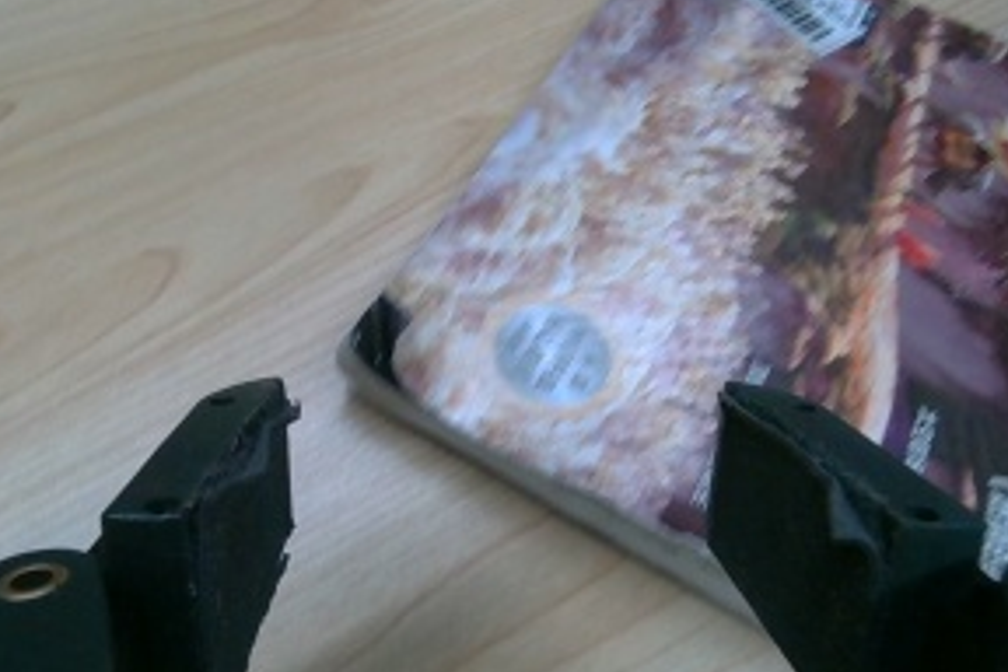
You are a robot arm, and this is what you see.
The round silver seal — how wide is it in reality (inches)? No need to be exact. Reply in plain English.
Close to 1 in.

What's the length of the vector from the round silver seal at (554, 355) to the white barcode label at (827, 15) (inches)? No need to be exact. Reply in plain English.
~5 in

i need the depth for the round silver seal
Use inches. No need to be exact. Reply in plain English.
Looks like 6 in.

